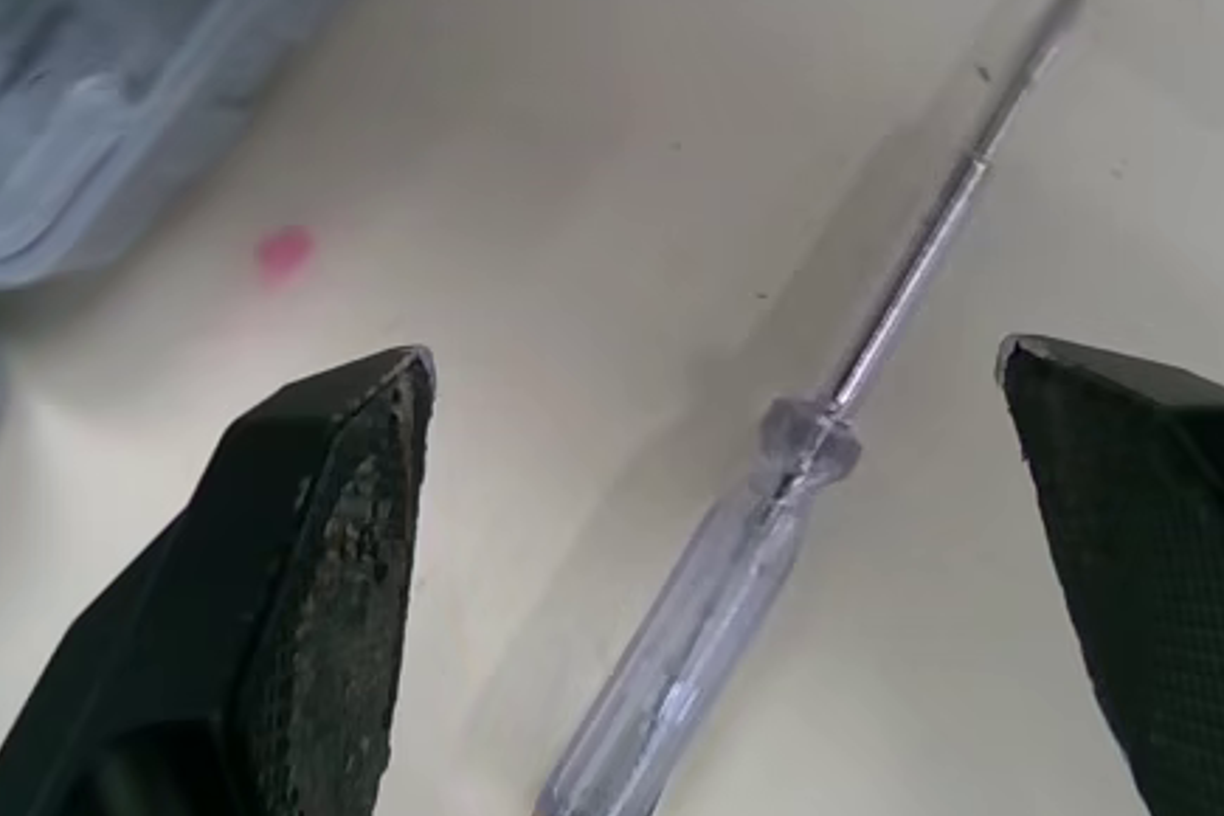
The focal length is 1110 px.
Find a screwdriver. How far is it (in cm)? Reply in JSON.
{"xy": [597, 803], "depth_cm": 15.0}
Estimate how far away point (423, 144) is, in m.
0.156
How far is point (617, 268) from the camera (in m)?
0.154
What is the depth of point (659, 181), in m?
0.153
